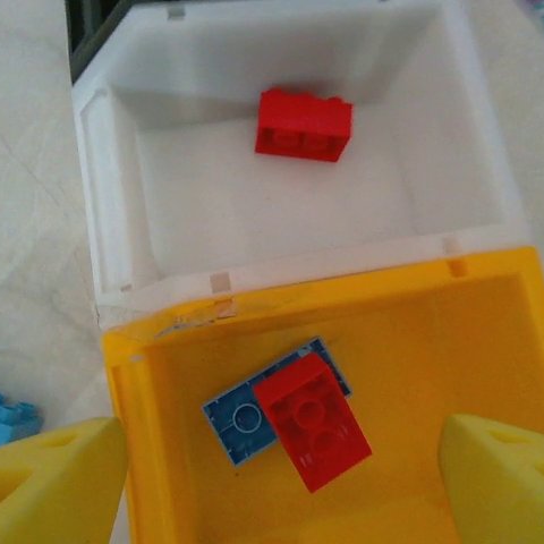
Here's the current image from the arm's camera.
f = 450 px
<question>Jaw opening for the red lego at <307, 410>? Answer in inches. Digits only.</question>
<answer>1.2</answer>
<question>Tell me: the red lego at <307, 410> or the orange-yellow bin at <433, 340>, which is nearer the camera?</question>
<answer>red lego</answer>
<question>Okay, and how long is the red lego at <307, 410>? Answer in inches. Digits only.</question>
<answer>2.0</answer>
